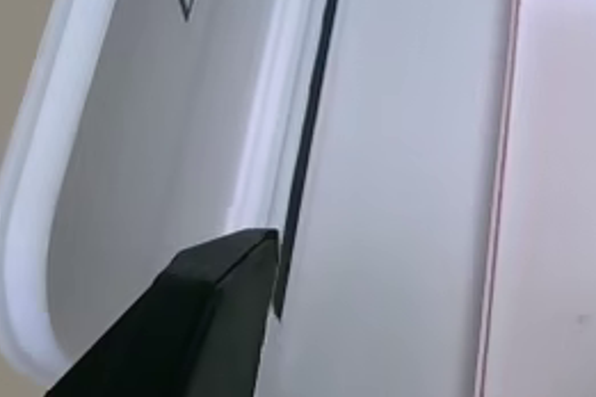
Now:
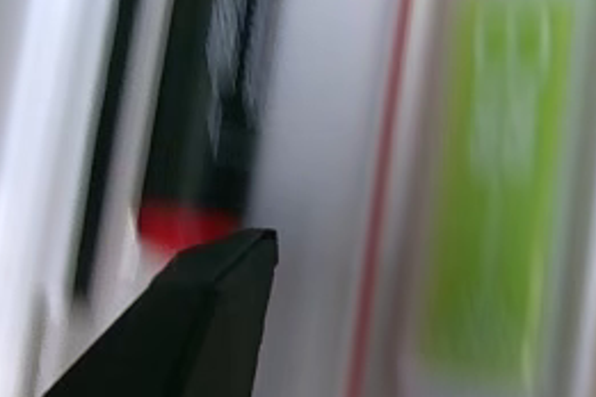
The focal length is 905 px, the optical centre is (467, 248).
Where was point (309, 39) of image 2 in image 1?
[435, 137]
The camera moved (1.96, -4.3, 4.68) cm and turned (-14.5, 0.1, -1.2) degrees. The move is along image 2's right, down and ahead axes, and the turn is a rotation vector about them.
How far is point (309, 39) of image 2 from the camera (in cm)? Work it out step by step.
In image 1: (435, 137)
Lens distortion: small
Without the rotation = (435, 137) rotated by (14.5, -0.1, 1.2) degrees = (436, -109)
Disparity in y = -109 - 39 = -148 px
Pixels from centre = -109 - 248 = -357 px
Depth = (focal length * move down - pixels from centre * move ahead) / disparity = (905 * (-4.3) - (-357) * 4.68) / (-148) = (-3891.5 - (-1670.76)) / (-148) = -2220.74 / (-148) = 15.0 cm
